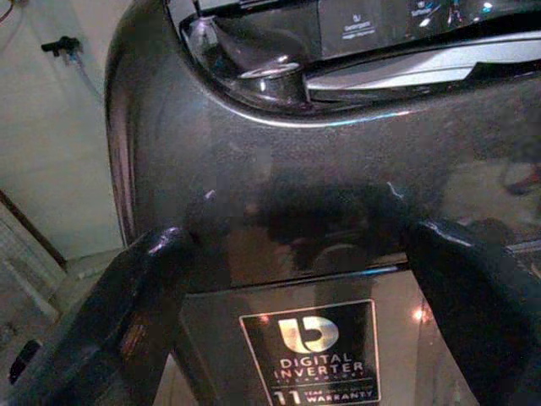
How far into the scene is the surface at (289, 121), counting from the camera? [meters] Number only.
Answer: 0.097
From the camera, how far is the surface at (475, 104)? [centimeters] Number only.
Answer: 9.4
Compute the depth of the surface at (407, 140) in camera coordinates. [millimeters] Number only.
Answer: 98
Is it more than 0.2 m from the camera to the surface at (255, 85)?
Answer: no
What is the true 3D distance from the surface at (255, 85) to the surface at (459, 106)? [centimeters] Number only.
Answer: 5.7
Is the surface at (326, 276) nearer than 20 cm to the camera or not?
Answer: yes
